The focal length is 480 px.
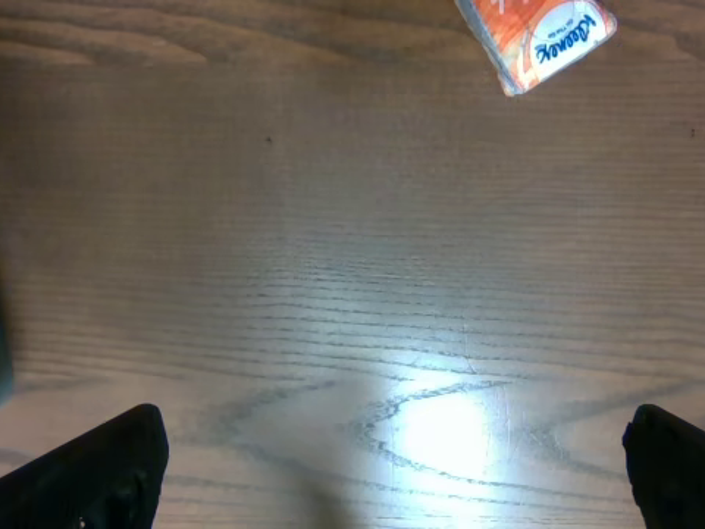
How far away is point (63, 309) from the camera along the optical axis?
29.8 centimetres

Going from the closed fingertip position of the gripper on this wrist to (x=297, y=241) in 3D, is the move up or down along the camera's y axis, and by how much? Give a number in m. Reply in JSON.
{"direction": "up", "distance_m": 0.047}

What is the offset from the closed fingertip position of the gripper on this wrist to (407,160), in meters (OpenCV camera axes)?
(0.023, -0.090, 0.162)

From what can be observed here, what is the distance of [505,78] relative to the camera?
0.225 m

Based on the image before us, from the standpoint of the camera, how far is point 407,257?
0.887 feet

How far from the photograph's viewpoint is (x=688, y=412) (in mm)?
276

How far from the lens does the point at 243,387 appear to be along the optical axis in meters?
0.300

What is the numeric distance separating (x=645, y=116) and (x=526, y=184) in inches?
2.77

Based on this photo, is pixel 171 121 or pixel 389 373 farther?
pixel 389 373

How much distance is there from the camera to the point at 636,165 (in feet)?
0.805

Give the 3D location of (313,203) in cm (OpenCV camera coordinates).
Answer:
(-2.1, -3.4, 26.8)

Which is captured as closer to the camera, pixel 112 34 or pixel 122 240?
pixel 112 34

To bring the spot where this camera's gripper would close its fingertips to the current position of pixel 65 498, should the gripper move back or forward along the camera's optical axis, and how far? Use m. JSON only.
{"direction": "back", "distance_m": 0.019}

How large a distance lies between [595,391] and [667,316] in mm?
61

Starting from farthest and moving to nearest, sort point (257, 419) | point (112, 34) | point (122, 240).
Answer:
1. point (257, 419)
2. point (122, 240)
3. point (112, 34)

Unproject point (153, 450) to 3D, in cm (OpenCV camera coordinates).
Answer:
(-4.0, 3.7, 9.8)

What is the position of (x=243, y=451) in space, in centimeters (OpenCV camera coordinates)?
(-7.0, 12.0, 31.2)

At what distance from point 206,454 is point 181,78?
0.228 m

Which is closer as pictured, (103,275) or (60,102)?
(60,102)

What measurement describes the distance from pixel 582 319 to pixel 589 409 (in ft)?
0.197

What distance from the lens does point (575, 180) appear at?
25.1 cm

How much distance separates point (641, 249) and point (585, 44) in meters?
0.118

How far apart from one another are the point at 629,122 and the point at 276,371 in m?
0.244

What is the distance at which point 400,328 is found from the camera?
0.281 m

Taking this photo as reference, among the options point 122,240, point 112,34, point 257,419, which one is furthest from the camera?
point 257,419

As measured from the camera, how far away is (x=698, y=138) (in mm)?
239

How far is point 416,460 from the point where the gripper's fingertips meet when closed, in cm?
22.9
